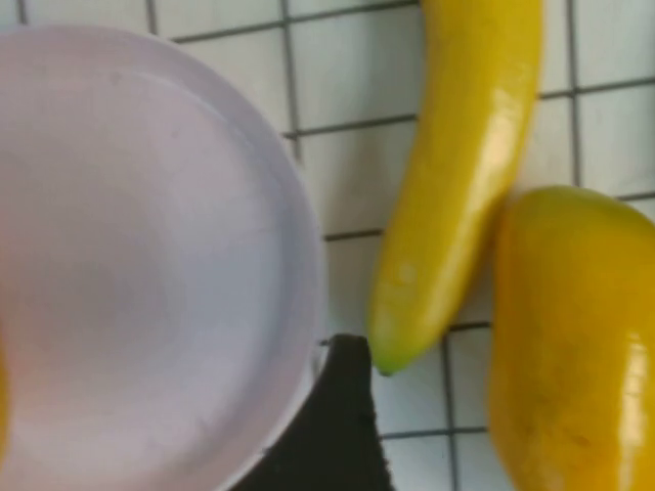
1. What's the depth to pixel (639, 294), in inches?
6.5
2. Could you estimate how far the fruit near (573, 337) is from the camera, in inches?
6.6
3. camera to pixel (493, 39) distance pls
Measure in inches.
7.5
